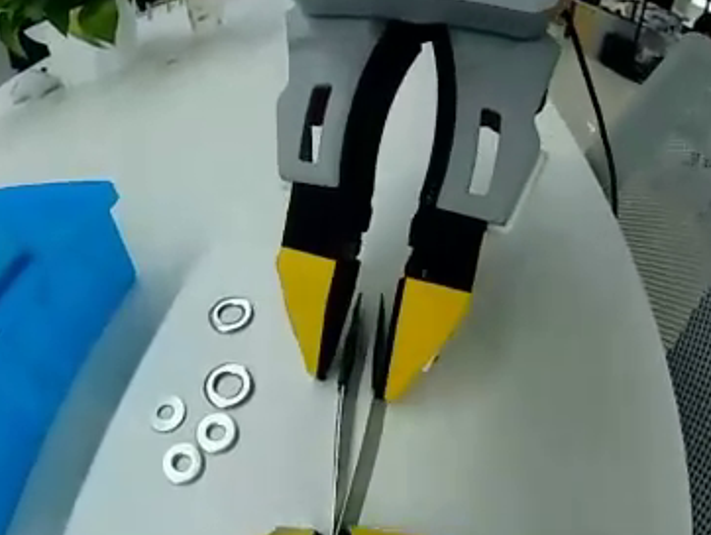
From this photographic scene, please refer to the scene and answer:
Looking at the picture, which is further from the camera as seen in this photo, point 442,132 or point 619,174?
point 619,174

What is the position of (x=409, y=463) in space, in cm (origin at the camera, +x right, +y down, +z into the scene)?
(1.9, 6.5, 12.7)

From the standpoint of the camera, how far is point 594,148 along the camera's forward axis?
0.30 meters

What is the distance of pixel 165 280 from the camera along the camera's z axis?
18.6 cm

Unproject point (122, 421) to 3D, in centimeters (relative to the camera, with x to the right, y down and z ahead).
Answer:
(-9.0, 5.6, 13.2)

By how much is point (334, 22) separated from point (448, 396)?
0.14 m

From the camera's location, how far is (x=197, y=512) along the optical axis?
0.11 m

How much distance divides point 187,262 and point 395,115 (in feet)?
0.70

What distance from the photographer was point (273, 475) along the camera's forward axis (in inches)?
4.83

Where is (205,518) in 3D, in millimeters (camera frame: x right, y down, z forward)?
(-49, 80, 110)

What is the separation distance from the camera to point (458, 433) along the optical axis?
135mm

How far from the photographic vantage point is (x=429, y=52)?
49.1cm

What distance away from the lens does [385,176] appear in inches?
9.97

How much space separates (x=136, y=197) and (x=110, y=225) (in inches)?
3.73

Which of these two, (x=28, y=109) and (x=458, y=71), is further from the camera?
(x=28, y=109)

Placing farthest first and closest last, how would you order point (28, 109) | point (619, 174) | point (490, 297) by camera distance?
point (28, 109) → point (619, 174) → point (490, 297)

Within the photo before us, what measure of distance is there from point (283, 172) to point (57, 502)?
14.6cm

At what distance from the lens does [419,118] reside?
12.64 inches

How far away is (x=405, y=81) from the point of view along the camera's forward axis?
0.39 meters

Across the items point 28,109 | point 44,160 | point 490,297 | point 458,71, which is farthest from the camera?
point 28,109

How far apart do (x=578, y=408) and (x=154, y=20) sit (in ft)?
4.13

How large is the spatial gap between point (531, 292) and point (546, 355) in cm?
3.6
